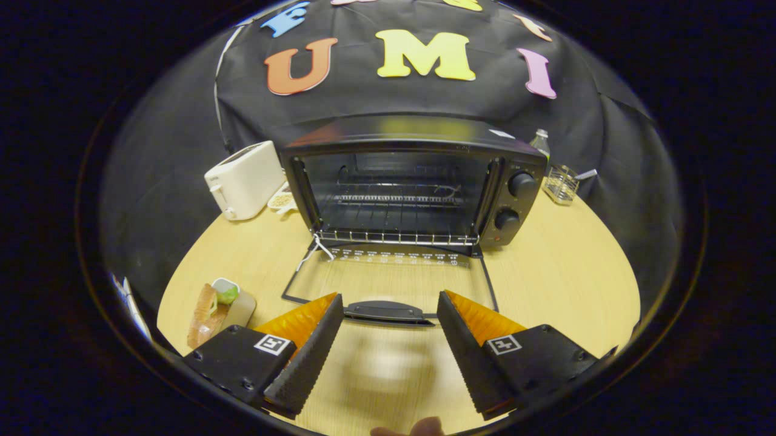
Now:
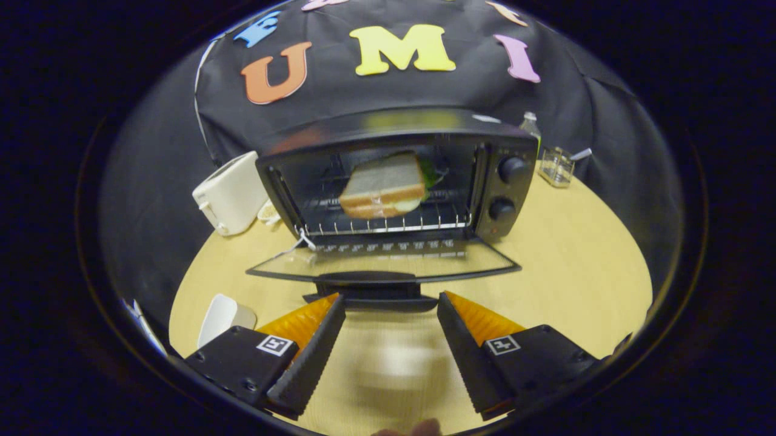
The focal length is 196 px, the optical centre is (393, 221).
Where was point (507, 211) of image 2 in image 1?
[512, 221]
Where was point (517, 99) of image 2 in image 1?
[531, 114]
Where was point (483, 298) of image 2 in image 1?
[483, 301]
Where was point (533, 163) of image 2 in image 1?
[540, 179]
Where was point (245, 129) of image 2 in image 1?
[262, 118]
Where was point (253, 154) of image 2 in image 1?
[270, 143]
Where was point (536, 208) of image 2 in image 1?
[537, 221]
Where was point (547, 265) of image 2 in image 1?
[542, 275]
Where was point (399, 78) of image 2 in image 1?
[418, 83]
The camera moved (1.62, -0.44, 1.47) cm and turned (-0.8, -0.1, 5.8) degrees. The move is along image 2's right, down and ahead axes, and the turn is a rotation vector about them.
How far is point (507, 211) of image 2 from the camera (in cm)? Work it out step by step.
In image 1: (512, 221)
Lens distortion: too large to triangulate
Estimated depth ~ 21.3 cm
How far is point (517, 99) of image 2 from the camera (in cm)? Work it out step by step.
In image 1: (531, 114)
Lens distortion: too large to triangulate
Estimated depth ~ 46.9 cm
